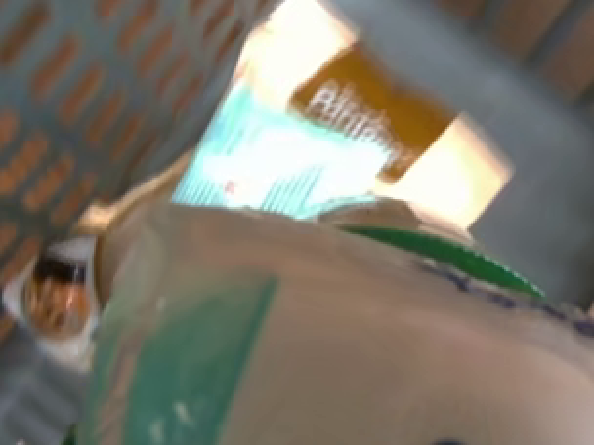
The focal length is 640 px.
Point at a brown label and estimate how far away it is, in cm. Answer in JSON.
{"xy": [348, 98], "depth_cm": 31.8}
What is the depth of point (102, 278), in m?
0.274
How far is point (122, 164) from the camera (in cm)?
28.9
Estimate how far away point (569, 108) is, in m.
0.346
